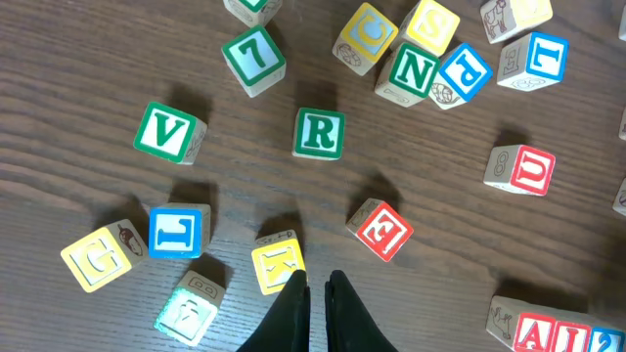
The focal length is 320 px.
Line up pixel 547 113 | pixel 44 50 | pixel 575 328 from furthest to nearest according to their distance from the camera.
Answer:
pixel 547 113 > pixel 575 328 > pixel 44 50

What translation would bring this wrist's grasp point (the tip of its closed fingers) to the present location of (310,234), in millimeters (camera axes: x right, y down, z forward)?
(-3, 9, 137)

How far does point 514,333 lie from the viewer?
8.79 inches

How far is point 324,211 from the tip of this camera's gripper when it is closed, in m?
0.139

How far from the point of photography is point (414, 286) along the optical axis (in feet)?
0.800

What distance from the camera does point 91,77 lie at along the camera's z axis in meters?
0.211

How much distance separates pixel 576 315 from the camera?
0.249m

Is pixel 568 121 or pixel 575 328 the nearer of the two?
pixel 575 328

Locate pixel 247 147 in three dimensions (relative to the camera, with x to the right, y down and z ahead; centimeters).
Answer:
(-4.8, -2.1, 22.6)

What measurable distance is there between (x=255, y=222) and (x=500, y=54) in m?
0.230

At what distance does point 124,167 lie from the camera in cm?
21.5

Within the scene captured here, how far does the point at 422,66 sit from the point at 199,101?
153 millimetres

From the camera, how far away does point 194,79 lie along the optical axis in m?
0.220

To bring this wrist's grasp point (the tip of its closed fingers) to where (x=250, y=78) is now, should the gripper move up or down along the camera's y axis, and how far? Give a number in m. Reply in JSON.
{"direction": "up", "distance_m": 0.094}

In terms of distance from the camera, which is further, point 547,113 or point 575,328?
point 547,113

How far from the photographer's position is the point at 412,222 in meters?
0.242

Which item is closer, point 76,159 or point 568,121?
point 76,159

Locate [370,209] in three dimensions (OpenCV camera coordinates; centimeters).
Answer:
(3.7, 2.3, 21.4)

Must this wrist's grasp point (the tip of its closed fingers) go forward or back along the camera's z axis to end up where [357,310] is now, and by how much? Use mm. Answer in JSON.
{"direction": "back", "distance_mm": 23}

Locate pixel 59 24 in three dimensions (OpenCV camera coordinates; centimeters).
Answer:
(-17.0, -10.0, 20.8)

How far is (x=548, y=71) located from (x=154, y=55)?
275mm

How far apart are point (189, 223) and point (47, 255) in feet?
0.351

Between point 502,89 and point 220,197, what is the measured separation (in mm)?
232

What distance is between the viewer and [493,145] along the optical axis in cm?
25.0

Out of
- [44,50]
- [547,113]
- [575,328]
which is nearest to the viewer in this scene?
[44,50]

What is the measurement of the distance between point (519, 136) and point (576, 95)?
0.062 meters

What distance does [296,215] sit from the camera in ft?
0.758
